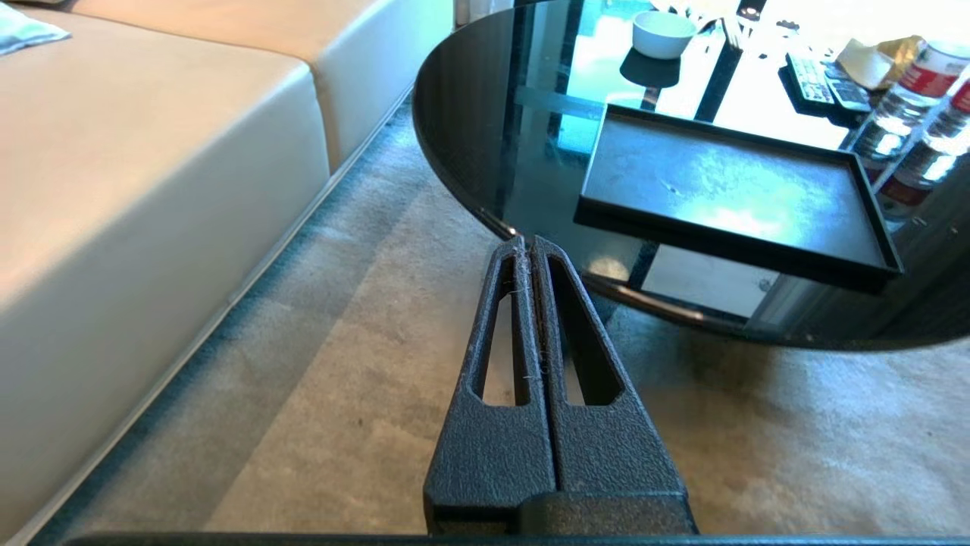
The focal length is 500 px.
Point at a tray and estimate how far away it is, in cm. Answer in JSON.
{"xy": [727, 190], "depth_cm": 62.4}
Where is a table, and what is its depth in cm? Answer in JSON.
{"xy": [485, 136], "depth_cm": 68.6}
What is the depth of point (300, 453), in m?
0.82
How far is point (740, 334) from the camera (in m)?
0.48
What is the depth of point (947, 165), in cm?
70.2
